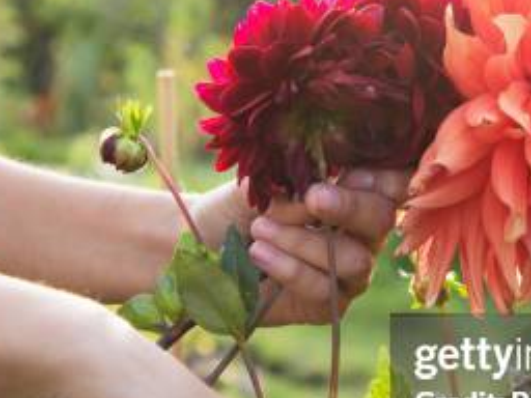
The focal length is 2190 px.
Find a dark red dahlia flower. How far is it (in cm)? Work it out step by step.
Pixel: (330, 81)
Endpoints: (216, 152), (459, 5)
Size in pixels = sqrt((459 - 216)^2 + (152 - 5)^2) = 284 px
Physical size ≈ 16.3 cm
Depth = focal length * physical size / size in pixels = 2190 * 16.3 / 284 = 125.7 cm
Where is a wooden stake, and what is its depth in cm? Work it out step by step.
Pixel: (166, 119)
Endpoints: (164, 67), (175, 175)
Size in pixels = sqrt((175 - 164)^2 + (175 - 67)^2) = 109 px
Physical size ≈ 9.2 cm
Depth = focal length * physical size / size in pixels = 2190 * 9.2 / 109 = 184.8 cm
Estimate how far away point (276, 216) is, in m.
1.310
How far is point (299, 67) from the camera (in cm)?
124.4
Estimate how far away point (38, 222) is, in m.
1.605
